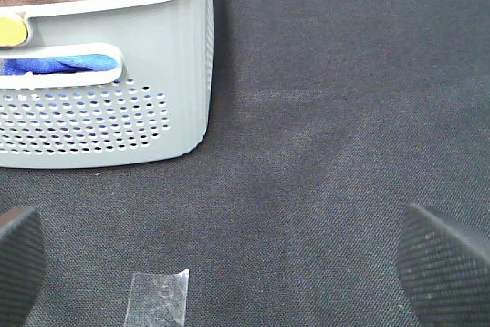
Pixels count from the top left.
**Question:** Is the basket at pixel (115, 103) beyond where the jaws end up after a 13 centimetres advance along their pointing direction? True or false?
**Answer:** True

**Question:** Does the basket at pixel (115, 103) lie left or right of the jaws?
**Answer:** Left

